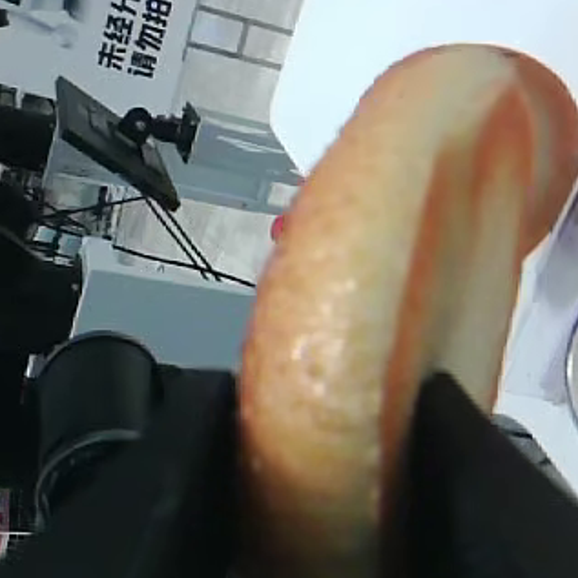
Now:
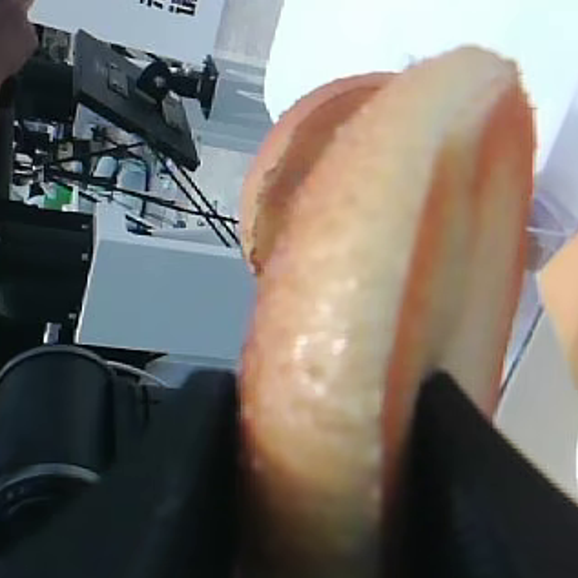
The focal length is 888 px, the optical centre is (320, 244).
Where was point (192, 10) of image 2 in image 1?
[150, 72]
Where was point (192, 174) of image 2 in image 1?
[174, 213]
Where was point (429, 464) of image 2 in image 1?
on the gripper
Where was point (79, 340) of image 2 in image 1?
hidden
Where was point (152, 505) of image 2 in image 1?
on the gripper
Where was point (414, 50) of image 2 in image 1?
hidden
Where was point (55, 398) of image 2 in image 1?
[107, 378]
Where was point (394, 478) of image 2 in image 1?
on the gripper
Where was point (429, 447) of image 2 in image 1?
on the gripper
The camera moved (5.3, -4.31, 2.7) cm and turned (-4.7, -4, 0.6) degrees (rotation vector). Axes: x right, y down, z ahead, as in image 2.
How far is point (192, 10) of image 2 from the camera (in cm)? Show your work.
Same point in image 1: (150, 72)
Lens distortion: small
With the camera's turn undone = (150, 72) rotated by (4.7, 4, -0.6) degrees = (209, -1)
Disparity in x = 209 - 192 = 17 px
Pixels from centre = 209 - 320 = -111 px
Depth = (focal length · move right - pixels from centre · move ahead) / disparity = (888 · 5.3 - (-111) · 2.7) / 17 = (4706.4 - (-299.7)) / 17 = 5006.1 / 17 = 294.5 cm
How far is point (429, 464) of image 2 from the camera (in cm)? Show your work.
Same point in image 1: it moves with the camera, so can't triangulate
Depth by eye ≈ 9.7 cm
